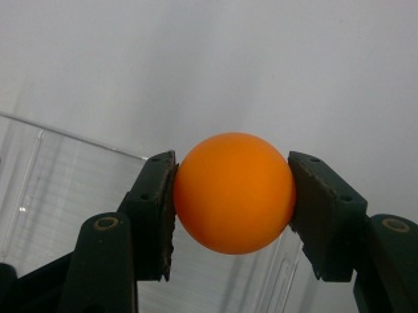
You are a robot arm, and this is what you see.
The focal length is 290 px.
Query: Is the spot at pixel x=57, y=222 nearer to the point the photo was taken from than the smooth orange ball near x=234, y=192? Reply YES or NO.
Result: NO.
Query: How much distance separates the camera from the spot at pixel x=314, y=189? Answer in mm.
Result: 80mm.
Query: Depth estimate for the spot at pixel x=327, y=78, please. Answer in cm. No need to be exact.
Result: Estimated at 24cm.
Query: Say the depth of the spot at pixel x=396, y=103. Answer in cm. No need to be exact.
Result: The camera is 23cm from the spot at pixel x=396, y=103.
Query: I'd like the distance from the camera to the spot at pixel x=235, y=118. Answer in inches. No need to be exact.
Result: Depth: 10in.
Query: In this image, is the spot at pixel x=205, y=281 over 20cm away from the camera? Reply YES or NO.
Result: YES.
